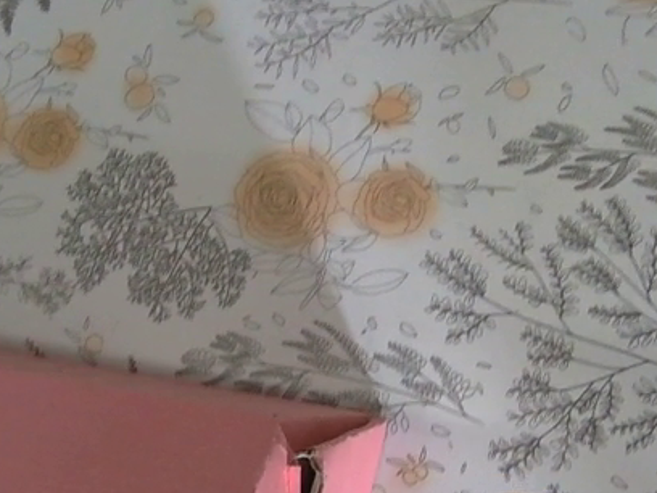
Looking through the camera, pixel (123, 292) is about 25 cm away.
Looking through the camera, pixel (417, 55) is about 25 cm away.
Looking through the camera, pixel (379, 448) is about 21 cm away.
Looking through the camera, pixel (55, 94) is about 27 cm away.
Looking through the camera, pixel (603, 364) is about 21 cm away.
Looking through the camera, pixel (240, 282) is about 24 cm away.
